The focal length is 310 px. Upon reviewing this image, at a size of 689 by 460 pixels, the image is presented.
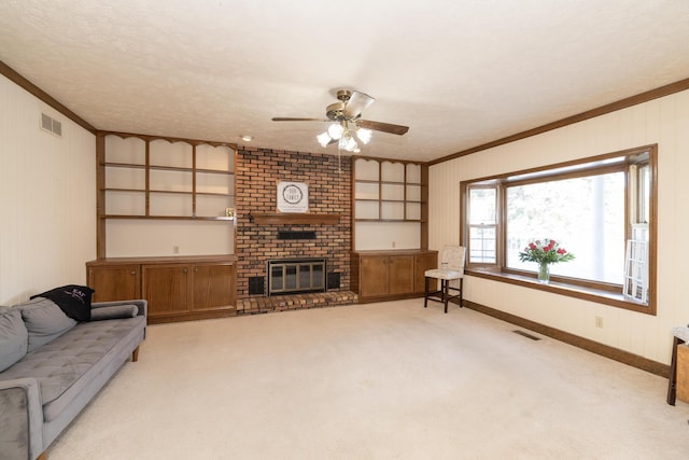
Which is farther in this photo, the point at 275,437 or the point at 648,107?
the point at 648,107

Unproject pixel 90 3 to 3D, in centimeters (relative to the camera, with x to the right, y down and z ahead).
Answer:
(-148, -132, 179)

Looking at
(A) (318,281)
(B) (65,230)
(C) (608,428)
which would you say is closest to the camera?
(C) (608,428)

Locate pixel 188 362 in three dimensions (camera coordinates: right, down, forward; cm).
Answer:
(-154, 131, 303)

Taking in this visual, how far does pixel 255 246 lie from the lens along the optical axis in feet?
17.0

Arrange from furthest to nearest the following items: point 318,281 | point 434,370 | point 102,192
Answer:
point 318,281 > point 102,192 > point 434,370

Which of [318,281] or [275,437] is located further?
[318,281]

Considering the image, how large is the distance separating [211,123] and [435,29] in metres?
2.96

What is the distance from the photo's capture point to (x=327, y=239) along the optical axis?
5629 millimetres

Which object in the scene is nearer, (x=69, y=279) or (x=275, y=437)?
(x=275, y=437)

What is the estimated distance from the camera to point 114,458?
5.87ft

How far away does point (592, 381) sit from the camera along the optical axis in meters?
2.69

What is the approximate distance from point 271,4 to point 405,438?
2758 millimetres

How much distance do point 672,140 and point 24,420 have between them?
5110mm

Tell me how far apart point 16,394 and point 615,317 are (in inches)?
188

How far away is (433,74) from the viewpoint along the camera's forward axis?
2605mm

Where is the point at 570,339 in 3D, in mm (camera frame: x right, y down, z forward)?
(2612, 1272, 3557)

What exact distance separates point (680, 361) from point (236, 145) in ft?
18.0

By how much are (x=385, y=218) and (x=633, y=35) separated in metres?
4.31

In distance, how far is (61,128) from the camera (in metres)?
3.37

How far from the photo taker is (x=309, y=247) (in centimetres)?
551

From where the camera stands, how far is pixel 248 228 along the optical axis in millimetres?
5133

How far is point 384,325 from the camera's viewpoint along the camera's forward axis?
13.6 ft
